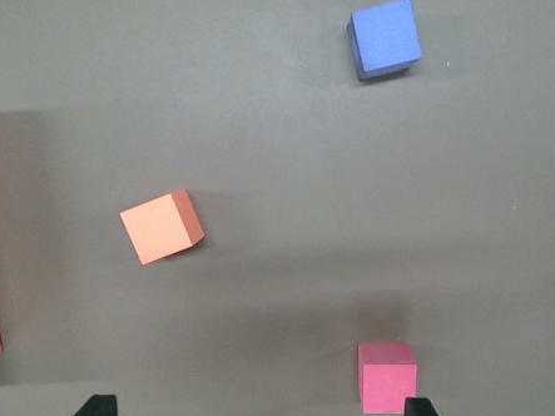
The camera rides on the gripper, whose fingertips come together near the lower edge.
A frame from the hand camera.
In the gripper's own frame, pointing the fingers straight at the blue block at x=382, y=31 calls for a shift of 97 millimetres to the right and 222 millimetres up.
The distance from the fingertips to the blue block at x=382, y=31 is 409 millimetres.
